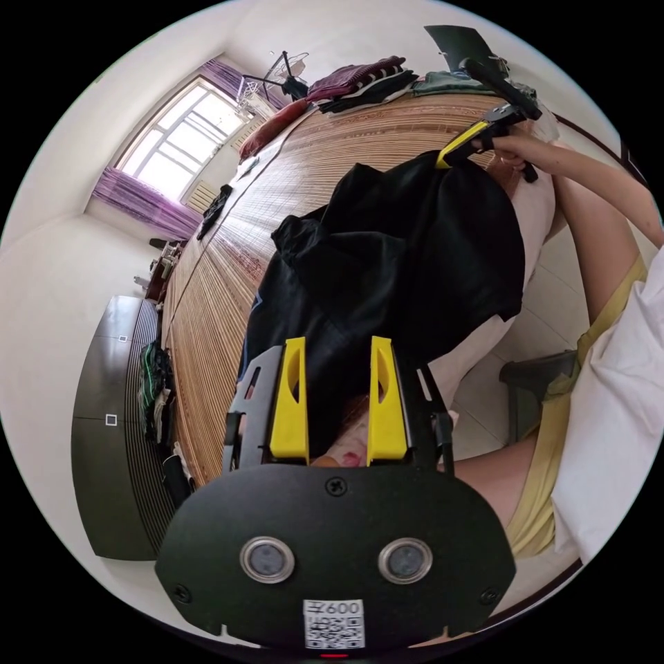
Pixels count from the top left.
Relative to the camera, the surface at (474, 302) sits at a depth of 17cm.
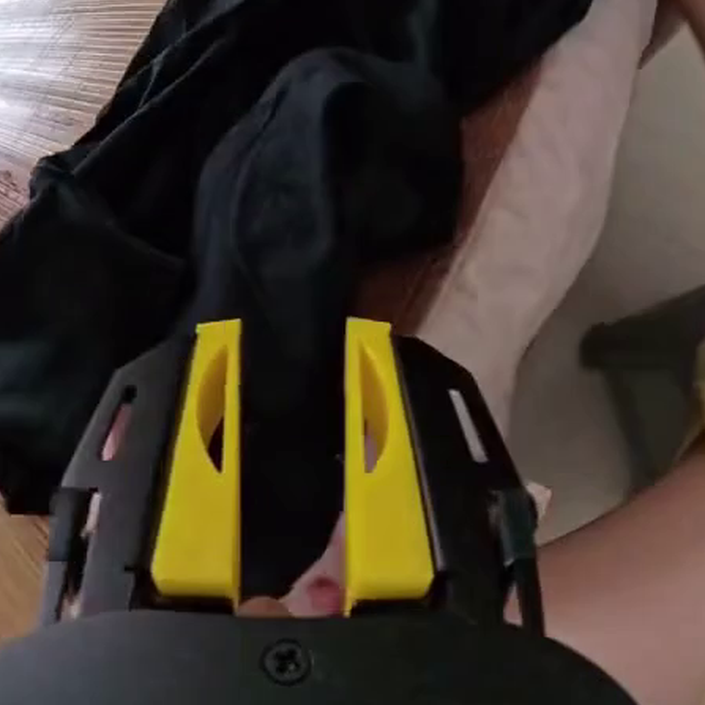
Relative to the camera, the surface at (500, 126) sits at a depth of 25cm.
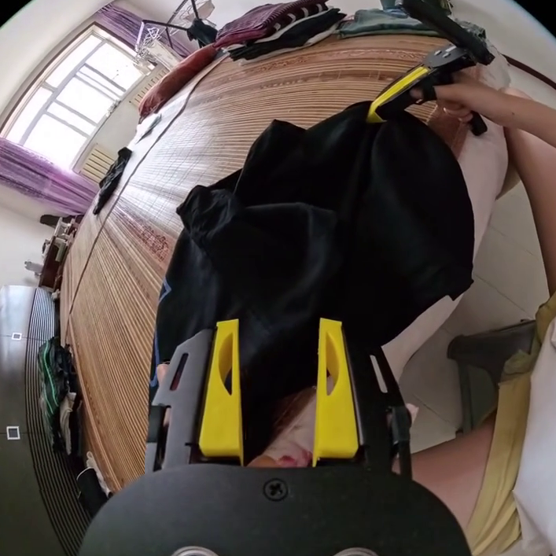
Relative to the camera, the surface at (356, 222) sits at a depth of 25cm.
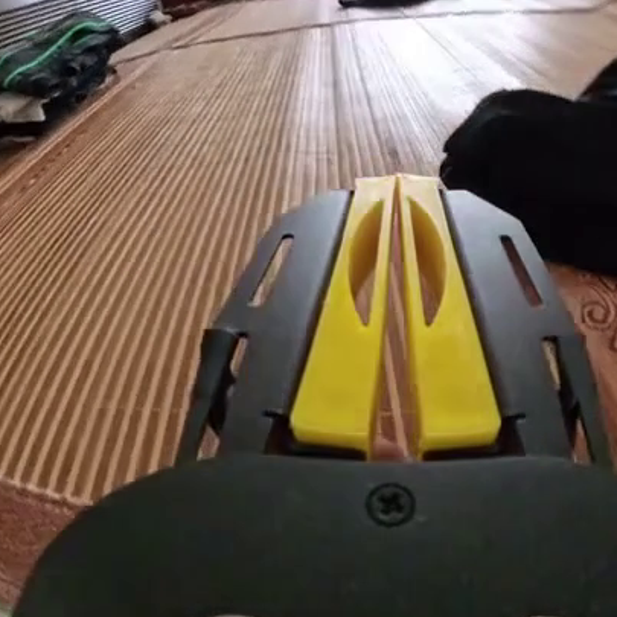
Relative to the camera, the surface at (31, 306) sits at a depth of 31cm.
